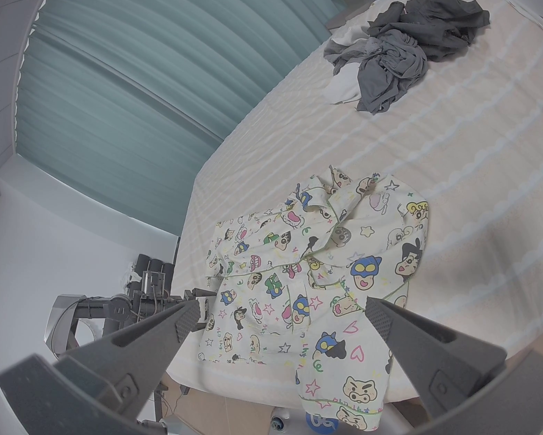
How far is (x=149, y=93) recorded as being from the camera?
3.647 ft

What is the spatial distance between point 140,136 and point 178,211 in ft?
3.525

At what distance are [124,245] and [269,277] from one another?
2.418 m

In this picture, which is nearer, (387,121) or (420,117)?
(420,117)

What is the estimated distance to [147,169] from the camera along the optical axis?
5.459 ft

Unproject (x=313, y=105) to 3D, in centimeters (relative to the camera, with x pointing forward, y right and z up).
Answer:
(55.8, 14.7, 39.8)

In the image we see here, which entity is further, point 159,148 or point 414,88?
point 159,148

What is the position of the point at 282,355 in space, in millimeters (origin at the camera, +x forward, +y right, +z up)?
(274, 18, -249)

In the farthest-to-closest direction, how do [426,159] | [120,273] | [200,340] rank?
[120,273] → [200,340] → [426,159]

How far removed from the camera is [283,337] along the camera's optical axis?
0.293m

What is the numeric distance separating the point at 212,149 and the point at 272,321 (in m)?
1.653

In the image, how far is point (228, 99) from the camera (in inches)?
50.97

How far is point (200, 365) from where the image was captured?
0.438m

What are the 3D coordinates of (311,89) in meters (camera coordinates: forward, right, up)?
(0.609, 0.158, 0.509)

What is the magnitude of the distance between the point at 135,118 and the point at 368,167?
1862 mm

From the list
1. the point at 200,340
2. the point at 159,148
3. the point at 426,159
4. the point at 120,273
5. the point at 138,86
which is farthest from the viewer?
the point at 120,273

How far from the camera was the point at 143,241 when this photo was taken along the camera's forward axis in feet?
6.920

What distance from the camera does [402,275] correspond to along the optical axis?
7.41 inches

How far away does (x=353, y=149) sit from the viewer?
35.4 centimetres

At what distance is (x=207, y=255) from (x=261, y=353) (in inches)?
17.69

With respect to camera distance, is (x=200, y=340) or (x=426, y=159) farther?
(x=200, y=340)

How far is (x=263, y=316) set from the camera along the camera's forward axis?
0.351 meters

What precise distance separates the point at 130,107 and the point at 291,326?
191.2 centimetres
